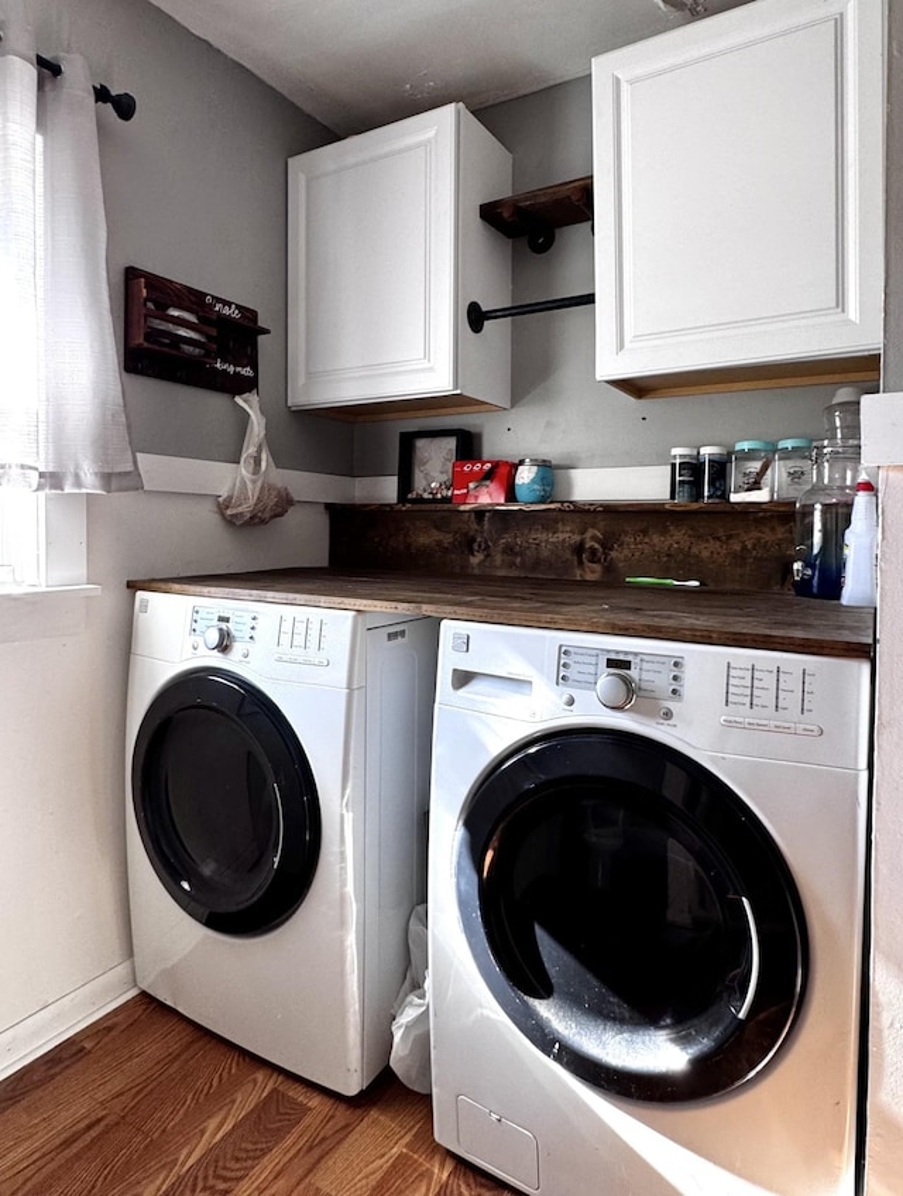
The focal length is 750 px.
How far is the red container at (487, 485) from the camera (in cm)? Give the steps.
Edges: (451, 482), (514, 482)
Actual size ≈ 17.5 cm
Size in pixels = 514 - 451 = 63 px
Depth = focal length · actual size / size in pixels = 750 · 17.5 / 63 = 208.3 cm
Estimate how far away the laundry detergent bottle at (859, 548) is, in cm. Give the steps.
Edges: (865, 473), (855, 607)
Actual size ≈ 24.2 cm
Size in pixels = √((865 - 855)² + (607 - 473)²) = 134 px
Depth = focal length · actual size / size in pixels = 750 · 24.2 / 134 = 135.4 cm
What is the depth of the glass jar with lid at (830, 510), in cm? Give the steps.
Edges: (834, 440), (811, 597)
Actual size ≈ 32.5 cm
Size in pixels = √((834 - 811)² + (597 - 440)²) = 159 px
Depth = focal length · actual size / size in pixels = 750 · 32.5 / 159 = 153.3 cm
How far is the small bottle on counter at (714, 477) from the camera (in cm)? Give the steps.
Edges: (714, 445), (714, 502)
Actual size ≈ 13.6 cm
Size in pixels = 502 - 445 = 57 px
Depth = focal length · actual size / size in pixels = 750 · 13.6 / 57 = 178.9 cm
